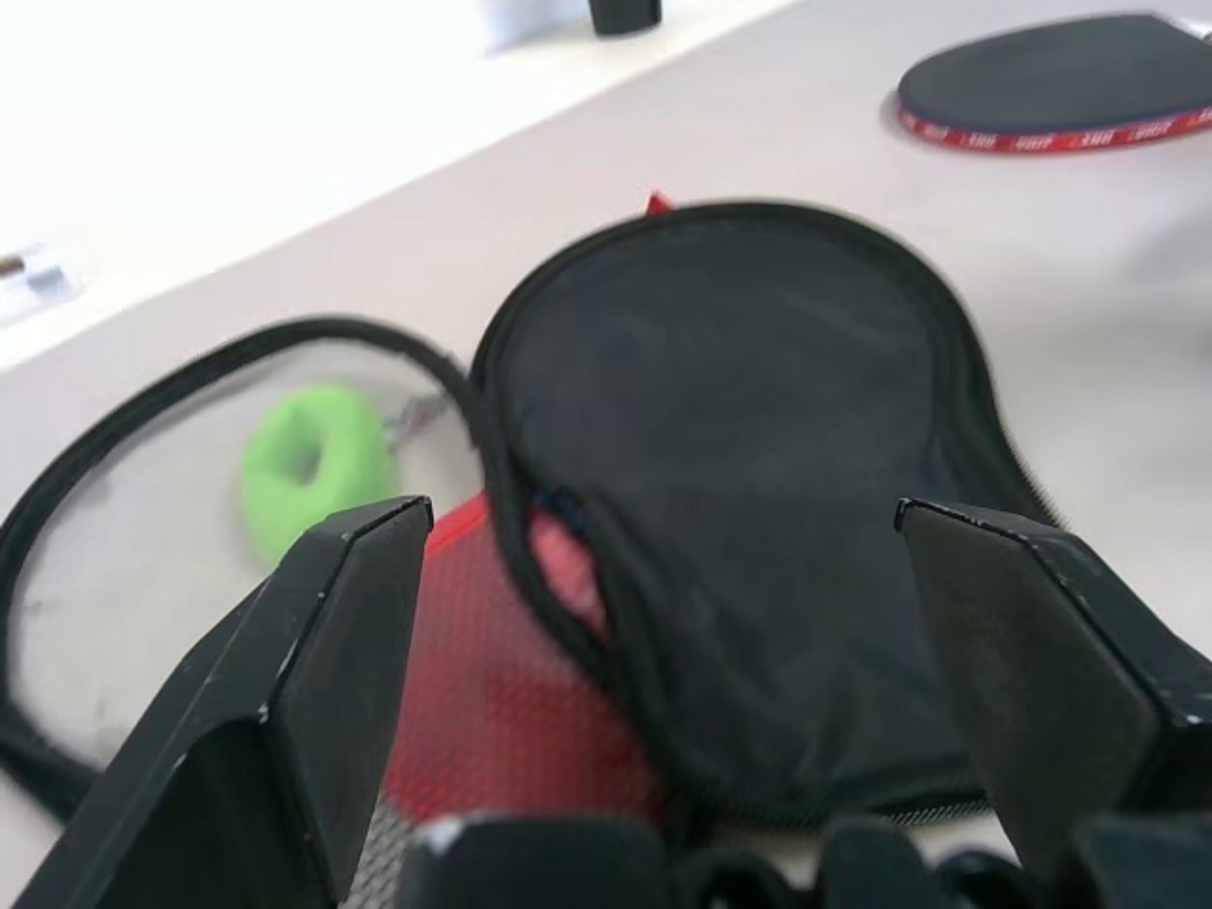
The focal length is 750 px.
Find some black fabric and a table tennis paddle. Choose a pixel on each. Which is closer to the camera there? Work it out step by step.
Black fabric: at (726, 383), depth ≈ 25.8 cm
Table tennis paddle: at (1108, 80), depth ≈ 38.2 cm
Compare the depths: 25.8 < 38.2
Closer to the camera: black fabric
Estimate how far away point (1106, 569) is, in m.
0.072
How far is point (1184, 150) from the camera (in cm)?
32.5
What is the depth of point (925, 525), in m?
0.100
